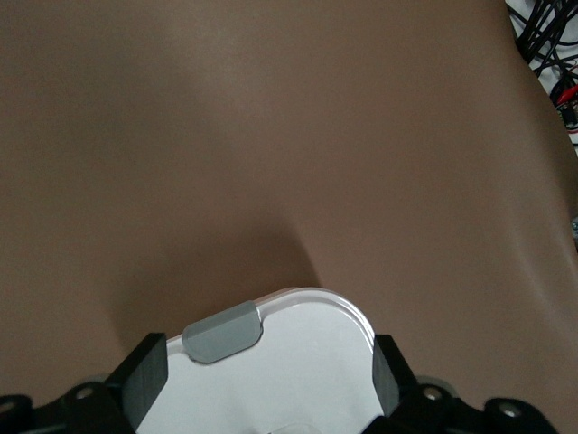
Centering the tool tip on the white lid calls for a sideways translation of 19 millimetres right.
The TCP, moving up or down in the tool frame to center on the white lid, needs to go 83 millimetres down.
The forward distance from the fingertips along the gripper's axis to the white lid is 124 millimetres.
